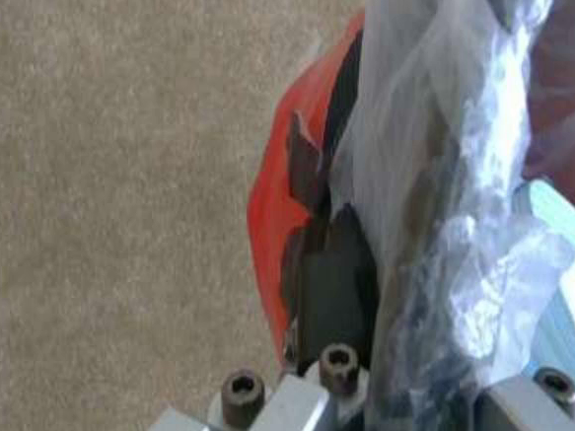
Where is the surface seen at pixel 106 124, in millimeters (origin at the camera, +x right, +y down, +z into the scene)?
(-182, -68, 500)

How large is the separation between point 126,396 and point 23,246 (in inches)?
5.54

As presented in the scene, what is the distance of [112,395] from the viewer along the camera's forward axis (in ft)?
1.51

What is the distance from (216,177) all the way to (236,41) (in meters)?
0.13

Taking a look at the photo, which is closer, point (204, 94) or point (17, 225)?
point (17, 225)

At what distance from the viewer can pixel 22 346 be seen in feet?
1.44

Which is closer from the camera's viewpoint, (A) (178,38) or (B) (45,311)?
(B) (45,311)

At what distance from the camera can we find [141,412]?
0.47 m

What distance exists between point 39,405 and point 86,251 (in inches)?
4.38

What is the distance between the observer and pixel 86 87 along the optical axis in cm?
49.8

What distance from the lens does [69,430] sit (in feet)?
1.45

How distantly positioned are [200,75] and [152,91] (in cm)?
5.6

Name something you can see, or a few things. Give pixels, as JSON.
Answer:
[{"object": "crinkled liner", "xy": [446, 182]}]

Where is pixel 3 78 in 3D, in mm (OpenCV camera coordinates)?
(-265, -96, 469)

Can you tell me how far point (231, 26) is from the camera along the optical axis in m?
0.57

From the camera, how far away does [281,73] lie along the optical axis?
0.59 meters

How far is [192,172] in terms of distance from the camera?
0.53 metres
